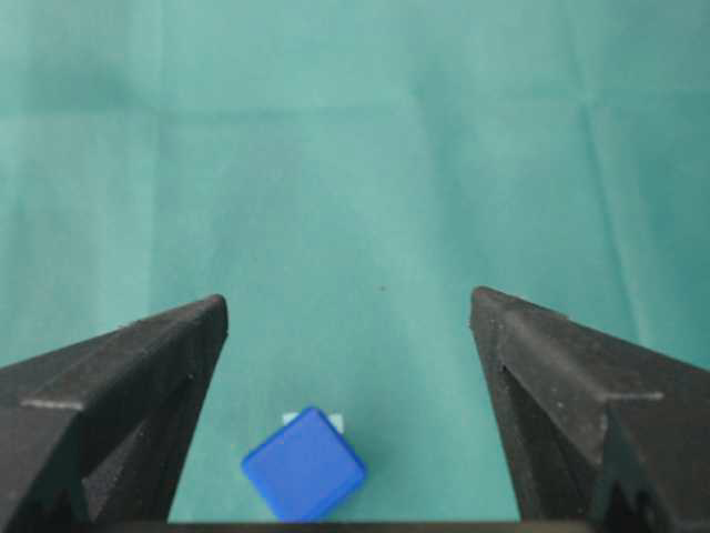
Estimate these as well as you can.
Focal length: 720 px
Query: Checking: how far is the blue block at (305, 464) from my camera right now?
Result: 0.276 m
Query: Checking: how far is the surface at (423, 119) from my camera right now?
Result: 0.382 m
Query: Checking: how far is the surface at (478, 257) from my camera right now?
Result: 0.362 m
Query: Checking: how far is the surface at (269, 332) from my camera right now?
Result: 0.347 m
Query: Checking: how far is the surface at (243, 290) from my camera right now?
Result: 0.353 m
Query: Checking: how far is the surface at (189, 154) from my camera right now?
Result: 0.372 m
